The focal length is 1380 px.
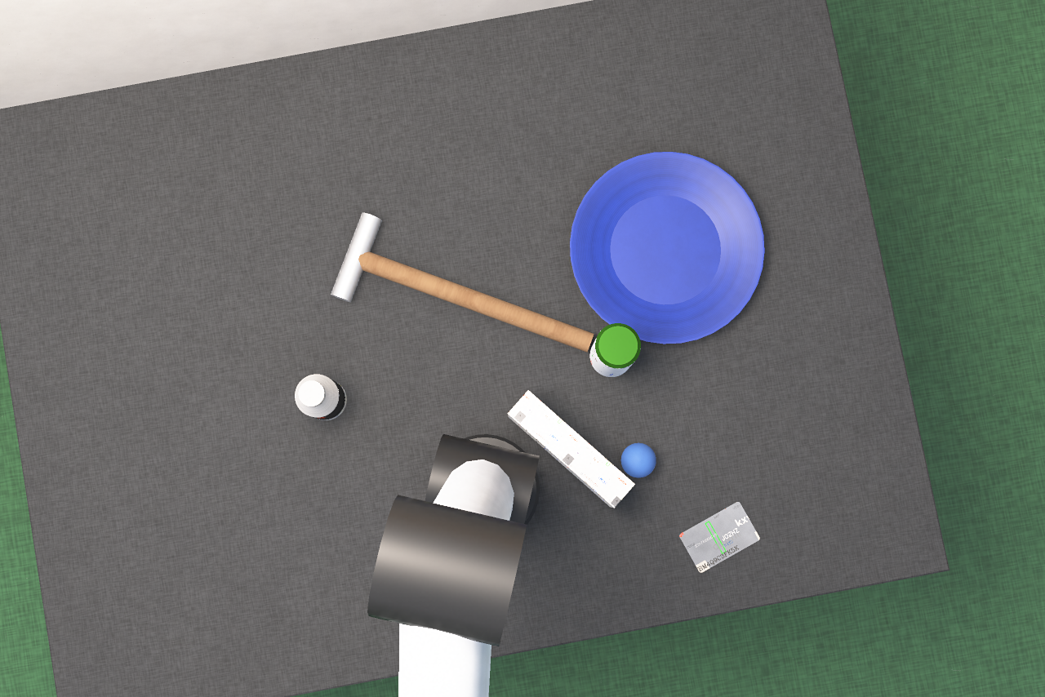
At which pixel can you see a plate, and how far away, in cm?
(667, 246), 173.2 cm

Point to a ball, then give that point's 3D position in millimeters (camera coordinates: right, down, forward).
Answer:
[638, 460], at (141, 136, 1667)

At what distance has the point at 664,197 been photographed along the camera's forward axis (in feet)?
5.70

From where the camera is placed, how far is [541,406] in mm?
1631

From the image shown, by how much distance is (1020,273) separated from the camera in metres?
2.42

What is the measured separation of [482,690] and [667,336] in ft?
2.11

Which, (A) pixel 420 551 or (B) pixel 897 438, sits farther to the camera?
(B) pixel 897 438

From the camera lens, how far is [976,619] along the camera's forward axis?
2.36 m

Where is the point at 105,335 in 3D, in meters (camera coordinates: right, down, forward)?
(-0.522, -0.017, 1.726)

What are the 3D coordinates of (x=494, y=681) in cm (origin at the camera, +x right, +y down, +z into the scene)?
(-4.8, 56.7, 234.9)

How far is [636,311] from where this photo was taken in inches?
67.64

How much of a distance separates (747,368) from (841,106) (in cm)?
35.7

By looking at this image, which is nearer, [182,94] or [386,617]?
[386,617]

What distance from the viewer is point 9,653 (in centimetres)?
235.4

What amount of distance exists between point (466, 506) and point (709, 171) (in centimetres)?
67.7

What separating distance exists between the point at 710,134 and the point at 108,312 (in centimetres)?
79.2

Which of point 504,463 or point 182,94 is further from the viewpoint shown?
point 182,94

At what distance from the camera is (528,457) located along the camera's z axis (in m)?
1.52

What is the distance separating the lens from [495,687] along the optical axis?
2347 mm
